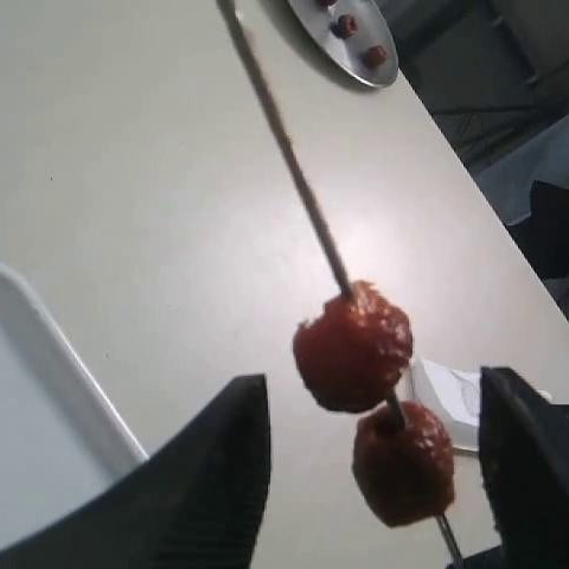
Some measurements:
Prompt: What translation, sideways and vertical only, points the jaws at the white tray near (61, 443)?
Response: left by 14.9 cm; down by 11.2 cm

